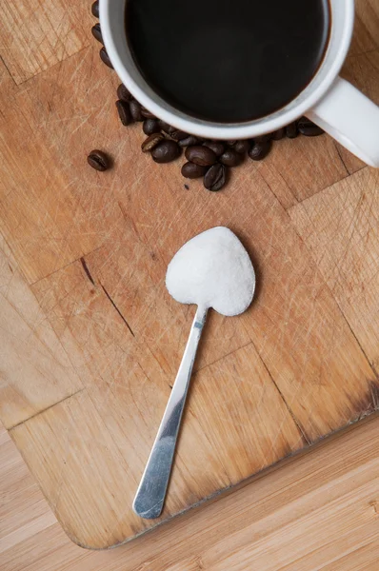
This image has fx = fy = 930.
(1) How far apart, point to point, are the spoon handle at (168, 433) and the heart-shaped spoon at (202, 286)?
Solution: 2.5 inches.
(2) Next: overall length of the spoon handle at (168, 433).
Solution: 3.6 inches.
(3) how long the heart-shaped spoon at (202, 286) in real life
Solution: 4.9 inches.
